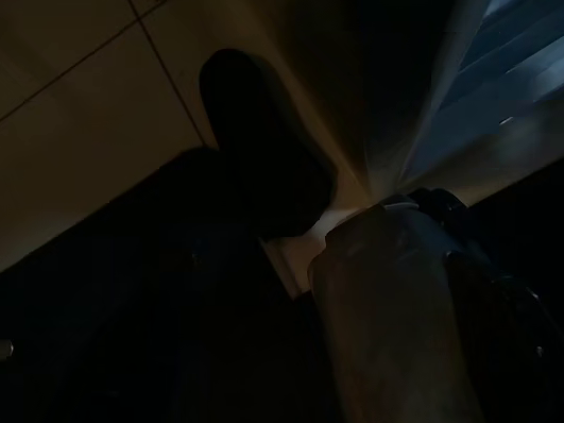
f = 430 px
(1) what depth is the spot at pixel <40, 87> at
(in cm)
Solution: About 52.6 centimeters from the camera.
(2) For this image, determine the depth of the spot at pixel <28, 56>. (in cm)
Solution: 53.1 centimeters from the camera.
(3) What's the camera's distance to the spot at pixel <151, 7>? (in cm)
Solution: 50.1 centimeters.
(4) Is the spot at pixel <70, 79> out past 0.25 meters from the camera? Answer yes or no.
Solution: Yes.
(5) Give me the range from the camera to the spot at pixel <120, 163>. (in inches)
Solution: It's 19.8 inches away.
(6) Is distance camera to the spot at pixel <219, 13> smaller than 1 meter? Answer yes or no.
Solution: Yes.
